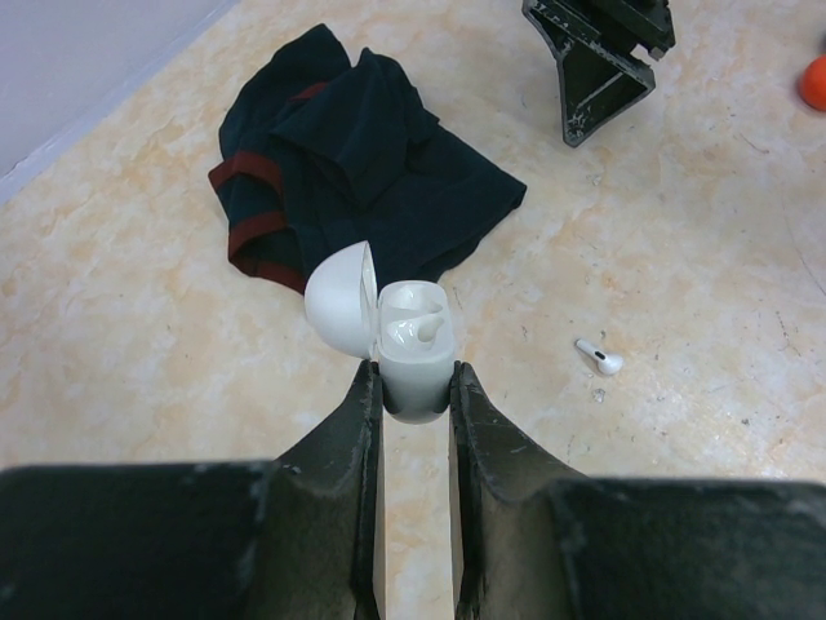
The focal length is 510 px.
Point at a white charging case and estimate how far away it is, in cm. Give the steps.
Pixel: (400, 328)
Endpoints: (361, 357), (438, 286)
Apparent size = sqrt((438 - 361)^2 + (357 - 286)^2) = 105 px
True size: about 2.7 cm
Distance = focal length * true size / apparent size = 510 * 2.7 / 105 = 13.1 cm
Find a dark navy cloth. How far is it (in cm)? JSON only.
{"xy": [340, 160], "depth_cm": 33.9}
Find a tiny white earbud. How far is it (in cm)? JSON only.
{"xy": [609, 362], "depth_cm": 33.2}
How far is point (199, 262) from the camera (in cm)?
42.7
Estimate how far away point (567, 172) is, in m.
0.403
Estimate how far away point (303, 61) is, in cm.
39.8
